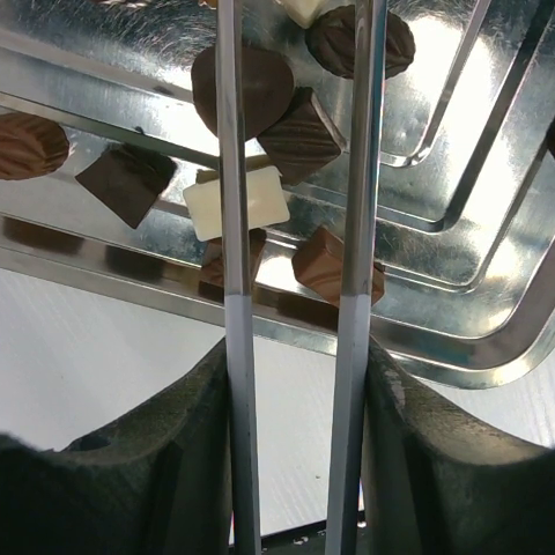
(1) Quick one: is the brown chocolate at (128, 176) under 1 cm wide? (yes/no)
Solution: no
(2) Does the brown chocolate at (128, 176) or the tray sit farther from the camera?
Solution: the tray
